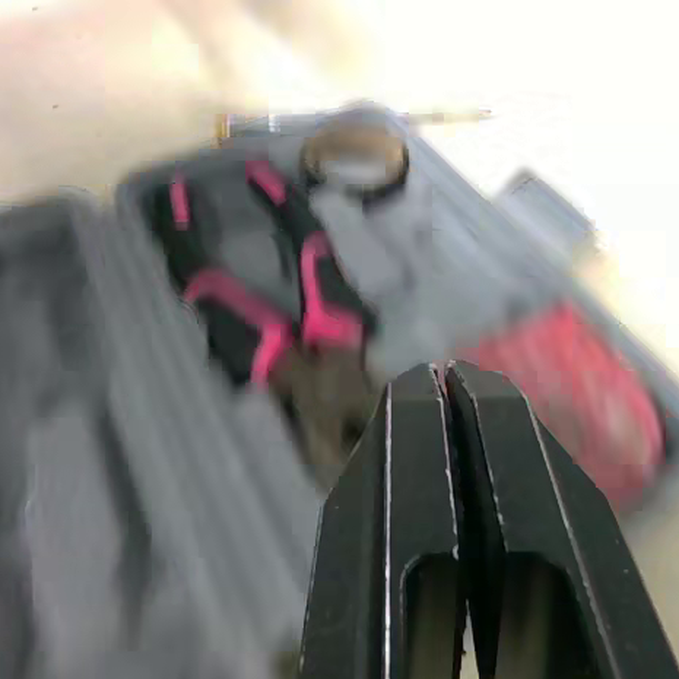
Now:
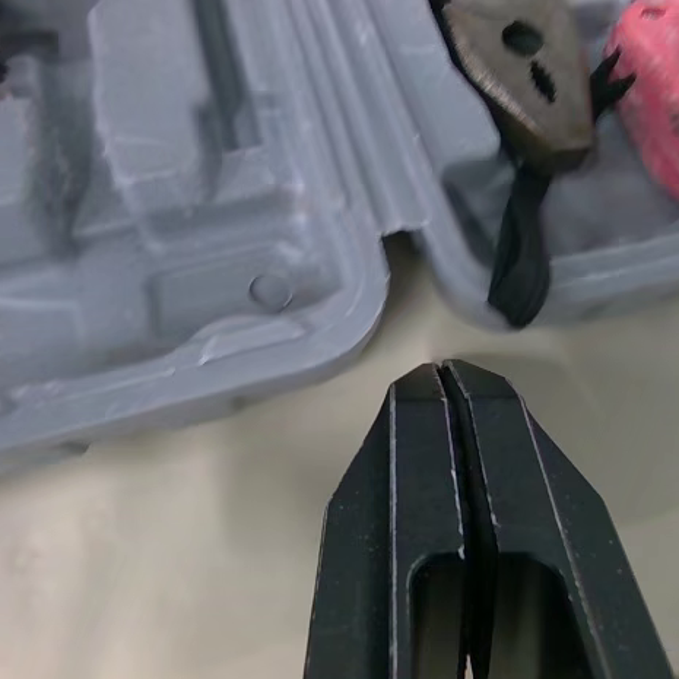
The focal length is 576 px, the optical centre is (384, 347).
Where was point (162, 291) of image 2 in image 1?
out of view
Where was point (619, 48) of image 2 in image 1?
hidden
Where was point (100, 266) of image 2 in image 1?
out of view
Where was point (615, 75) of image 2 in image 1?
hidden
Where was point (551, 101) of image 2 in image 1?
hidden
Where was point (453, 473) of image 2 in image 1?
on the gripper
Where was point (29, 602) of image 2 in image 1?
out of view
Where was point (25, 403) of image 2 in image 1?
out of view
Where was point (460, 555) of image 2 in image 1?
on the gripper
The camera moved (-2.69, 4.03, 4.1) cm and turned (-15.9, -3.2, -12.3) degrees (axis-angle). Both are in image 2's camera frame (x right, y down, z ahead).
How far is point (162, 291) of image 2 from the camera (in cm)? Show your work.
Match in image 1: out of view, so can't triangulate
Estimated depth ~ 9.9 cm
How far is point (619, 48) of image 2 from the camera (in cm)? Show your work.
Match in image 1: hidden, so can't triangulate
Estimated depth ~ 11.7 cm
